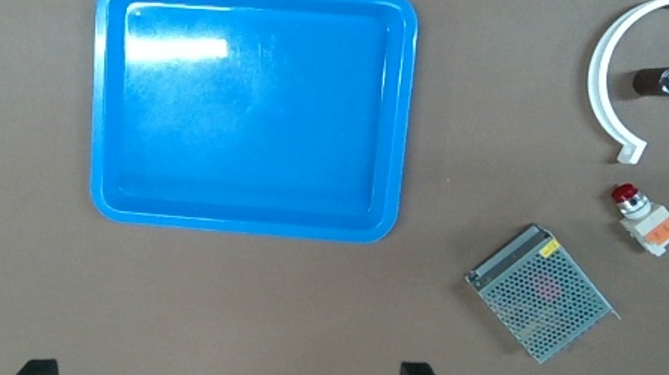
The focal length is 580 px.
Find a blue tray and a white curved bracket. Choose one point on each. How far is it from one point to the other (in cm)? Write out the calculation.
Blue tray: pixel (113, 97), depth ≈ 63.2 cm
White curved bracket: pixel (599, 82), depth ≈ 59.8 cm
Difference across the image ≈ 51.4 cm
Depth difference = 63.2 − 59.8 = 3.4 cm
Total distance = √(difference across the image² + depth difference²) = √(51.4² + 3.4²) = 51.5 cm
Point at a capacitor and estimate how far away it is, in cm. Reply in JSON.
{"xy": [660, 82], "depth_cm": 57.5}
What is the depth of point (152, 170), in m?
0.652
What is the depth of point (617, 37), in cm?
59.0
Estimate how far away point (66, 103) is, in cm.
64.6
